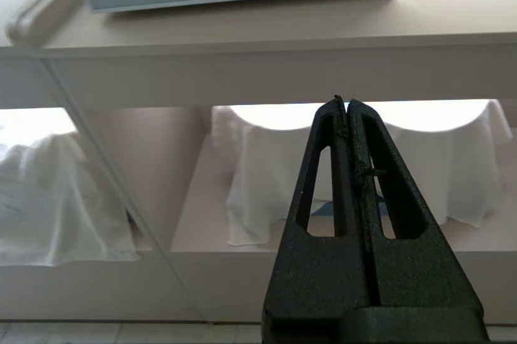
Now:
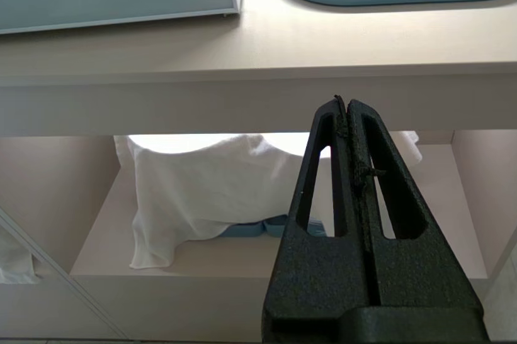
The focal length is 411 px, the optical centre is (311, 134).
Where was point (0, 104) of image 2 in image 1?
[169, 72]
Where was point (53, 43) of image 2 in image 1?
[218, 14]
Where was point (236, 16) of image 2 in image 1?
out of view
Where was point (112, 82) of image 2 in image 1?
[287, 49]
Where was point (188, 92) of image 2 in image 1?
[357, 59]
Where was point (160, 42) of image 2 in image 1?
[324, 13]
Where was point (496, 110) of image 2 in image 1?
out of view
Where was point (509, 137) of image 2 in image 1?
out of view
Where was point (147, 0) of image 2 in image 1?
out of view
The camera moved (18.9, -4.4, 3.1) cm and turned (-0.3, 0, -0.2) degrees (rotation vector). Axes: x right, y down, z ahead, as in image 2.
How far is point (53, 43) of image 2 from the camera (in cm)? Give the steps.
Match in image 1: (218, 14)
Lens distortion: small
Corrected for the turn = (218, 14) rotated by (0.3, 0, 0.2) degrees = (218, 11)
Shift in x = 218 − 53 = 165 px
Pixels from centre = 218 − 311 = -93 px
Depth = (focal length × move right − pixels from centre × move ahead) ÷ shift = (411 × 18.9 − (-93) × 3.1) ÷ 165 = (7767.9 − (-288.3)) ÷ 165 = 8056.2 ÷ 165 = 48.8 cm
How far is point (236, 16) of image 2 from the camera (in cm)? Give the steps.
Match in image 1: out of view, so can't triangulate
Estimated depth ≈ 50.1 cm
